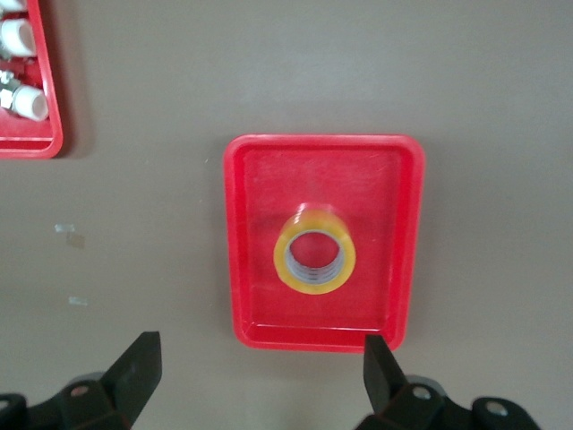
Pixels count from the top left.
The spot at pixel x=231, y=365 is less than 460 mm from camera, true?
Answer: no
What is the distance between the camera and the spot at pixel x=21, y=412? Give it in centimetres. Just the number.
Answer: 10.1
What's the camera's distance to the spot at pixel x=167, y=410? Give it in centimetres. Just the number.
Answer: 64.1
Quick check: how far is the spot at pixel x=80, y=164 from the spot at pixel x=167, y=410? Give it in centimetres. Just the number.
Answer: 46.6
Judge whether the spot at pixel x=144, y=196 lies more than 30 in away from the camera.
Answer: no
